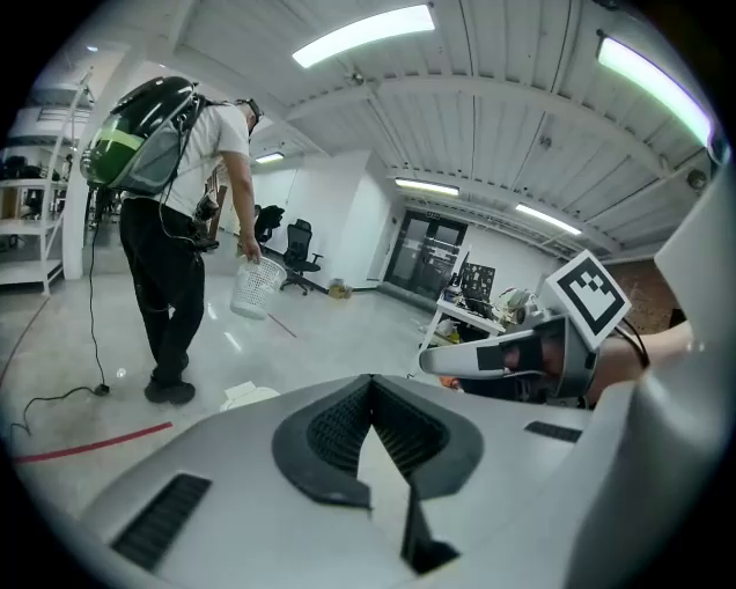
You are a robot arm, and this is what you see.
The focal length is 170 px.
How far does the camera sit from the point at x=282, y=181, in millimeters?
approx. 3628 mm
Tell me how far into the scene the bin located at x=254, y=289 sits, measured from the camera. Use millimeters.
approx. 725 mm
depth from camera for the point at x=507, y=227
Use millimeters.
approx. 3405 mm
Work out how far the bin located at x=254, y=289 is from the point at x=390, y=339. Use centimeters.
approx. 178.6 cm
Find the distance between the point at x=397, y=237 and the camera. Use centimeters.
approx. 501.6 cm
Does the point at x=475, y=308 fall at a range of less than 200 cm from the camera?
yes
